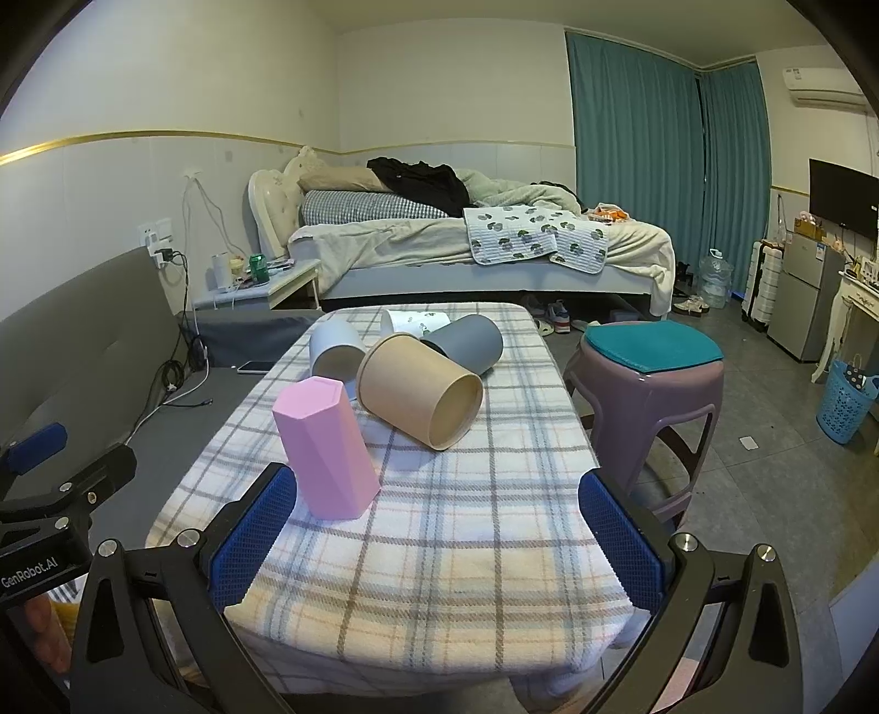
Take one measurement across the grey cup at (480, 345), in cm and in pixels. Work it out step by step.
Physical size: about 7.3 cm
Opposite edges: (446, 325), (500, 357)
Size in the image = sqrt((500 - 446)^2 + (357 - 325)^2) = 63 px
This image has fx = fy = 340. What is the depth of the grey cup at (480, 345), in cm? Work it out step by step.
Depth = focal length * physical size / size in the image = 340 * 7.3 / 63 = 39.4 cm
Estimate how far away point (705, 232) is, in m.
2.51
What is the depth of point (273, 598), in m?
0.17
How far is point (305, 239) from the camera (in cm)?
148.0
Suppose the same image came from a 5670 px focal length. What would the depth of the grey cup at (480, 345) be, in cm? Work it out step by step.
Depth = focal length * physical size / size in the image = 5670 * 7.3 / 63 = 657.0 cm
